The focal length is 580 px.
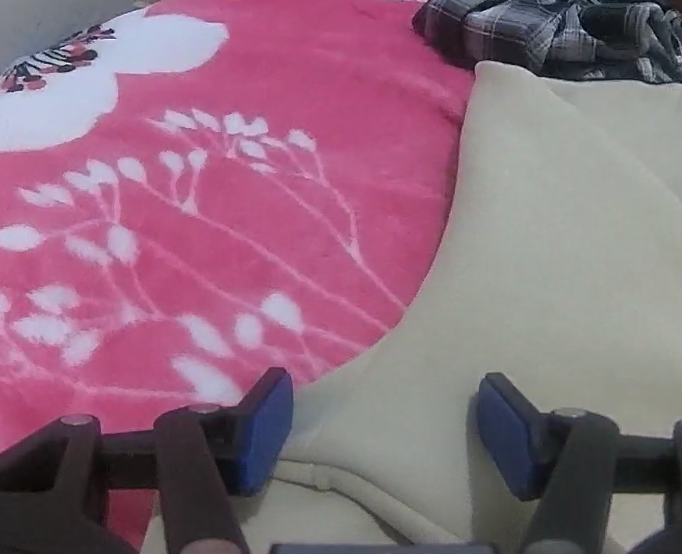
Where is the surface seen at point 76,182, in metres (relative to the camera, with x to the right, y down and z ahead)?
(-0.109, -0.037, 0.219)

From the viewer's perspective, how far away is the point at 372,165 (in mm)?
257

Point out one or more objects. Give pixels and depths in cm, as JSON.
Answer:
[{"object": "plaid shirt", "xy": [544, 24], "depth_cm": 30.6}]

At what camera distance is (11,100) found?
0.851 ft

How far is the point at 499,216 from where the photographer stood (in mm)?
209

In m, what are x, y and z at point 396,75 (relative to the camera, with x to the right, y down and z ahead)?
(0.031, -0.116, 0.322)

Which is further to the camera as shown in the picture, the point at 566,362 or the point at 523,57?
the point at 523,57

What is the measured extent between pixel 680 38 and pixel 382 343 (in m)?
0.328

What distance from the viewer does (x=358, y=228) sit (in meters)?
0.225

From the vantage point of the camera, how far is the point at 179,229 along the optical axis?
0.208 meters

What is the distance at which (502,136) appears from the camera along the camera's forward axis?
23.7 centimetres

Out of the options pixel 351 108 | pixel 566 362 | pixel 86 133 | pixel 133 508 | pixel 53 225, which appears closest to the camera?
pixel 133 508

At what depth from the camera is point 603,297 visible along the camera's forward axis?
188 millimetres

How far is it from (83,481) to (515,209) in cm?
17.9

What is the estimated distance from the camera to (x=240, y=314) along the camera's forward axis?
0.184 meters

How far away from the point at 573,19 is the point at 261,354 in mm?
270

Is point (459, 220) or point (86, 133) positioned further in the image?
point (86, 133)

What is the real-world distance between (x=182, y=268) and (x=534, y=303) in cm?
11.9
